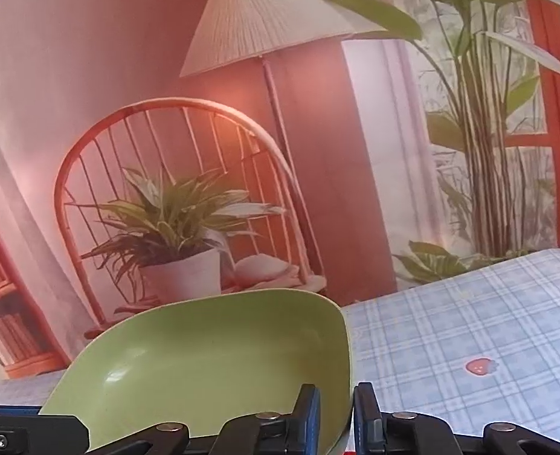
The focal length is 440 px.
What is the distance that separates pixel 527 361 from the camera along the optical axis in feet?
1.205

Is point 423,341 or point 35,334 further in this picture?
point 35,334

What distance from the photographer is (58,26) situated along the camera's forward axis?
60.4 centimetres

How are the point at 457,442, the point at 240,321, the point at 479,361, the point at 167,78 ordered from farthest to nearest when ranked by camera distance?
the point at 167,78 > the point at 479,361 > the point at 240,321 > the point at 457,442

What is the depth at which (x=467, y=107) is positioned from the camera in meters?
0.622

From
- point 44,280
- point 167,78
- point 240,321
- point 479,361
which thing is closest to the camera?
point 240,321

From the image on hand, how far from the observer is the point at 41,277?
777 millimetres

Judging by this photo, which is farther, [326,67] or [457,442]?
[326,67]

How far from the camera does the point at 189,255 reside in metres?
0.736

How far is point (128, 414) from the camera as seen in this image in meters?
0.201

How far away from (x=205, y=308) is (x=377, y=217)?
1.685ft

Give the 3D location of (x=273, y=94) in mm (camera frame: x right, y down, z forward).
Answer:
(-13, -193, 637)

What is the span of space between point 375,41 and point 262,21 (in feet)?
0.529

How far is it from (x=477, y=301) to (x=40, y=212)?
0.711 metres

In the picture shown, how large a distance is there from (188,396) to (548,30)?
0.693 m

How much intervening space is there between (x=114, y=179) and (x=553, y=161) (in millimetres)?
703

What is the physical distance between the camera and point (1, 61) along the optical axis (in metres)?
0.626

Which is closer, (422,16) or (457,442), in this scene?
(457,442)

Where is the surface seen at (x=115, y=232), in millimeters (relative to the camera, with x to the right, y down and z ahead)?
(-280, 3, 733)

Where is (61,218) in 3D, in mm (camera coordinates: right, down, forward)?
(-383, -26, 729)

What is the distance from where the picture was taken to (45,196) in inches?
28.14

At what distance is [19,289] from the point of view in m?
0.786

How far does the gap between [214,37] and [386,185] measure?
34.4cm
